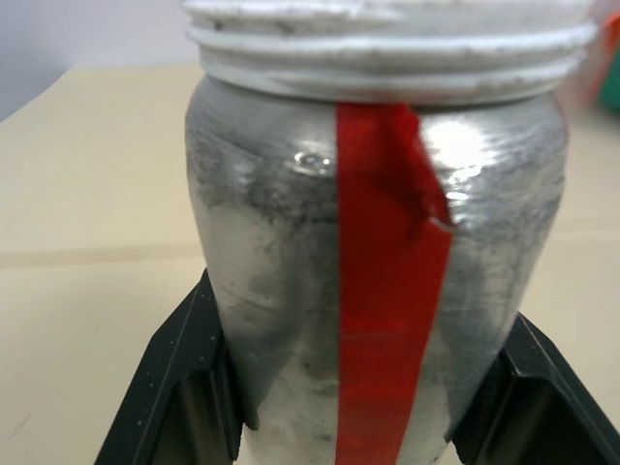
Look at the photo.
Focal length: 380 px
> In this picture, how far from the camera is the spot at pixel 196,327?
Somewhere near 2.6 in.
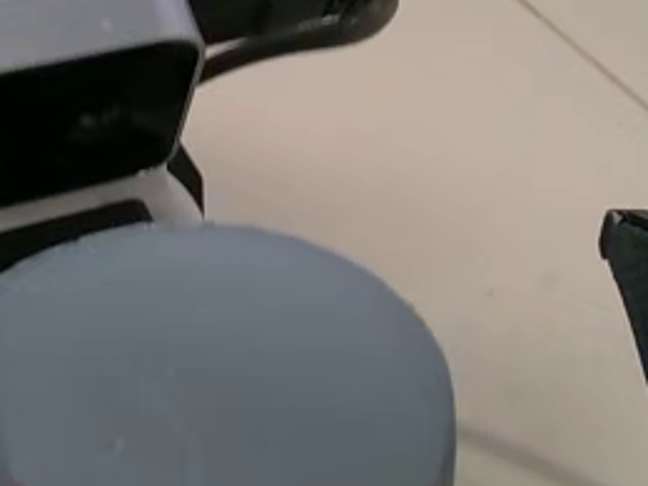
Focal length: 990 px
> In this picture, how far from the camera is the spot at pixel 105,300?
Somewhere near 3.5 in.
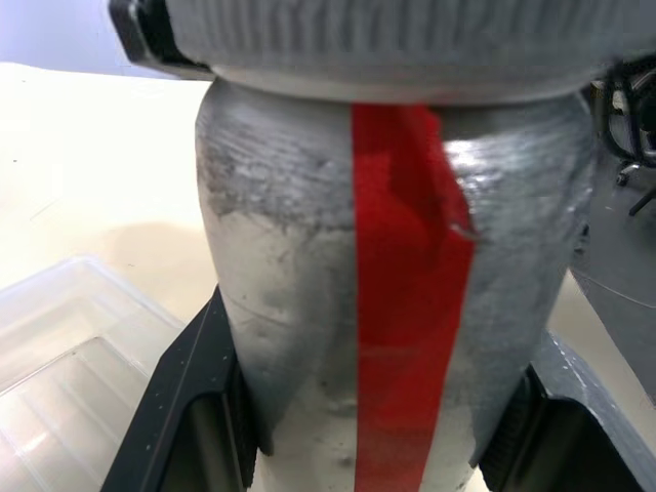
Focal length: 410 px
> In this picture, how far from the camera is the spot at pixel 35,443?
Somewhere near 7.4 in.
